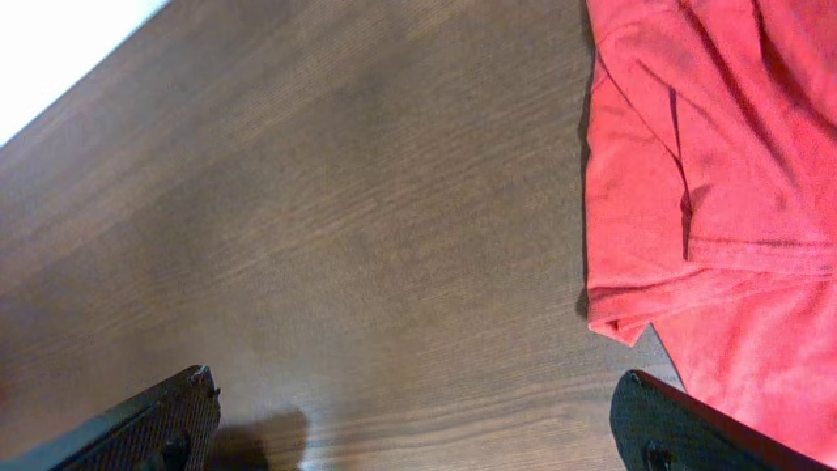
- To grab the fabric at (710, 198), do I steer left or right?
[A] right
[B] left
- A
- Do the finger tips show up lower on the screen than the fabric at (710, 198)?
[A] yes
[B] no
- A
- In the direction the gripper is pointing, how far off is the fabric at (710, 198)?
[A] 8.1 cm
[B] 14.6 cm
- B
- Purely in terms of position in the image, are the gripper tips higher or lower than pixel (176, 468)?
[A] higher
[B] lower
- A
